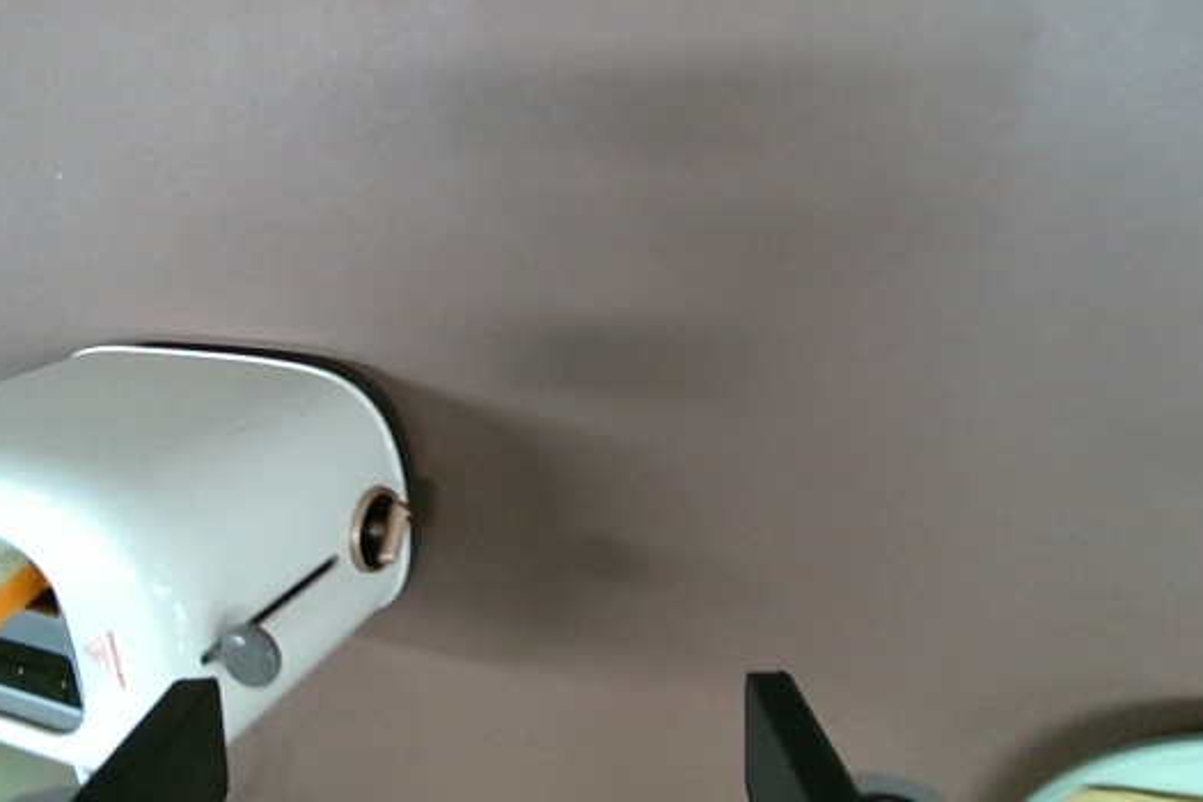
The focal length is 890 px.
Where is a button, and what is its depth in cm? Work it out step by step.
Position in the image: (248, 654)
Edges: (227, 632), (274, 679)
Apparent size = sqrt((274 - 227)^2 + (679 - 632)^2) = 66 px
True size: about 2.4 cm
Depth = focal length * true size / apparent size = 890 * 2.4 / 66 = 32.4 cm
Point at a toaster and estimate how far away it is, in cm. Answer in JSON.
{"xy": [195, 477], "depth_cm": 33.4}
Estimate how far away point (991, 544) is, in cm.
34.1
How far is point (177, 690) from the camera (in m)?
0.129
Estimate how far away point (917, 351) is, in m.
0.332
